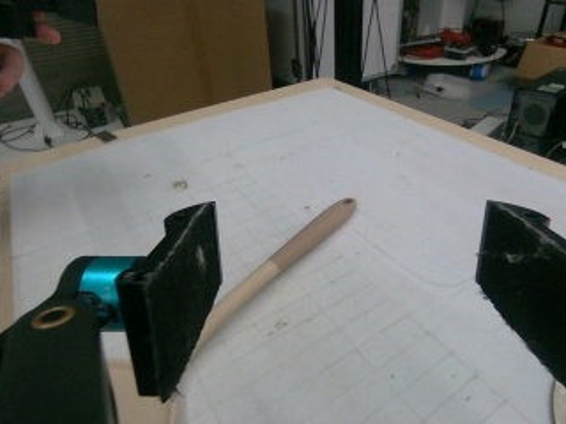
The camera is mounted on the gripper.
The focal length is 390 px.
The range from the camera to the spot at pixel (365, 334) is 26.1 cm.
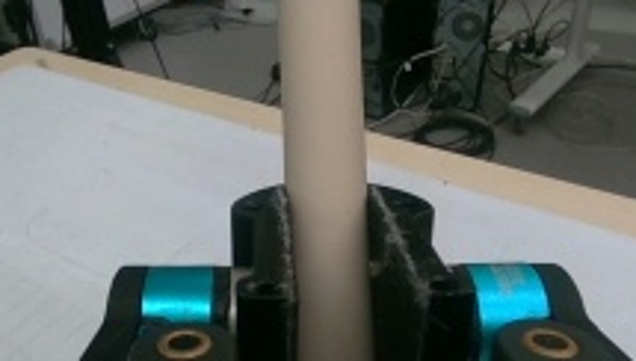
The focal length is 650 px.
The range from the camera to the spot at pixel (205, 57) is 251.3 cm.
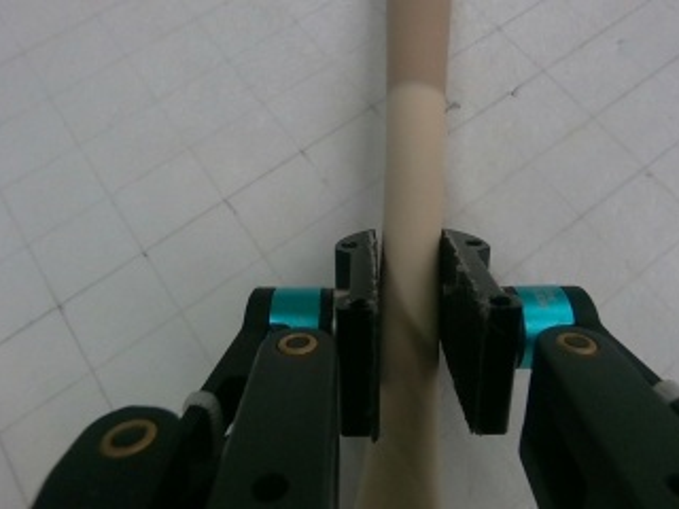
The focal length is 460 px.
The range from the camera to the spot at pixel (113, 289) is 11.7 cm.
